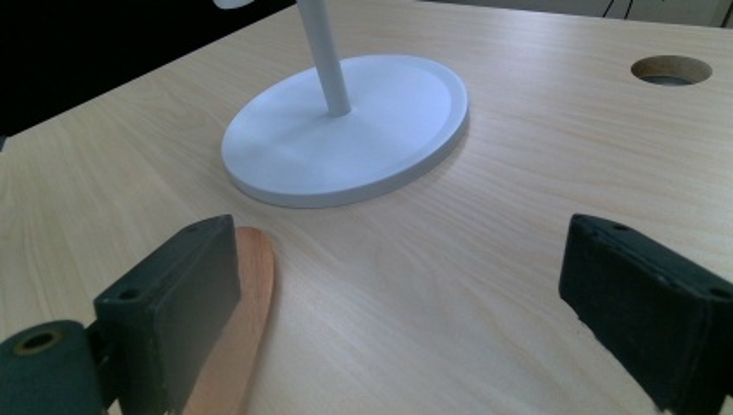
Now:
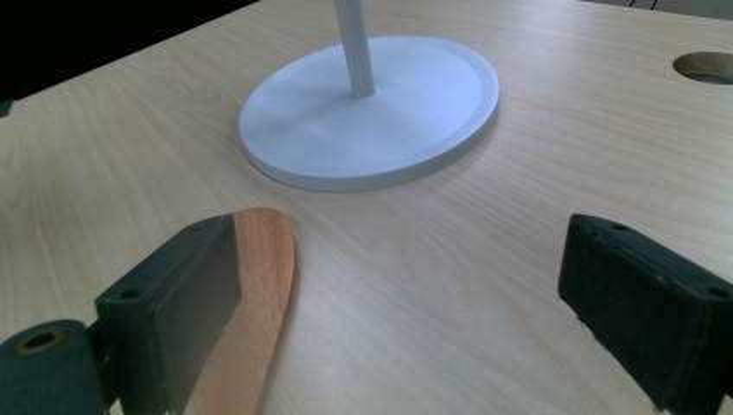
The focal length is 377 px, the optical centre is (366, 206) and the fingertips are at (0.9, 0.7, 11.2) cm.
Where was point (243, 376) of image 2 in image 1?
[224, 389]
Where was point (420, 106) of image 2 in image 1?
[393, 121]
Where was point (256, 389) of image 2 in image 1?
[237, 400]
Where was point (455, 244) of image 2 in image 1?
[427, 252]
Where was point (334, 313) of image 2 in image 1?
[311, 324]
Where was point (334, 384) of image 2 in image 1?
[311, 392]
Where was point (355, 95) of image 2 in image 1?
[332, 115]
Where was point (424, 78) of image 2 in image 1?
[397, 94]
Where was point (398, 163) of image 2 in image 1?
[372, 176]
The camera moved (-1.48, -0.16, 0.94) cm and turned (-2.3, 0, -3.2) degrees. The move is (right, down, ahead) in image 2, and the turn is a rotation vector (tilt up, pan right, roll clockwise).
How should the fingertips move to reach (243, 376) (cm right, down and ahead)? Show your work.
Same point in image 1: (224, 389)
Lens distortion: small
With the camera's turn undone = (224, 389) rotated by (2.3, 0, 3.2) degrees = (217, 363)
Parallax in x = 217 − 243 = -26 px
Pixels from centre = 217 − 366 = -149 px
Depth = (focal length × move right − pixels from centre × move ahead) ÷ parallax = (377 × (-1.48) − (-149) × 0.94) ÷ (-26) = (-557.96 − (-140.06)) ÷ (-26) = -417.9 ÷ (-26) = 16.1 cm
Right of the camera = (x − centre x) × depth ÷ focal length = (243 − 366) × 16.1 ÷ 377 = -5.3 cm
Down from the camera = (y − centre y) × depth ÷ focal length = (376 − 206) × 16.1 ÷ 377 = 7.3 cm
Offset = (right, down, depth) − fingertips = (-5.3, 7.3, 16.1) − (0.9, 0.7, 11.2) = (-6.2, 6.6, 4.9) cm
Would closing now pinch that exact spot? no
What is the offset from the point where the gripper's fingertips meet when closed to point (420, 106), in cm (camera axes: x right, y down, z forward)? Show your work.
Same point in image 1: (393, 121)
Lens distortion: small
With the camera's turn undone = (393, 121) rotated by (2.3, 0, 3.2) degrees = (398, 107)
Parallax in x = 398 − 420 = -22 px
Pixels from centre = 398 − 366 = 32 px
Depth = (focal length × move right − pixels from centre × move ahead) ÷ parallax = (377 × (-1.48) − 32 × 0.94) ÷ (-22) = (-557.96 − 30.08) ÷ (-22) = -588.04 ÷ (-22) = 26.7 cm
Right of the camera = (x − centre x) × depth ÷ focal length = (420 − 366) × 26.7 ÷ 377 = 3.8 cm
Down from the camera = (y − centre y) × depth ÷ focal length = (106 − 206) × 26.7 ÷ 377 = -7.1 cm
Offset = (right, down, depth) − fingertips = (3.8, -7.1, 26.7) − (0.9, 0.7, 11.2) = (2.9, -7.8, 15.5) cm
Would closing now pinch that exact spot? no
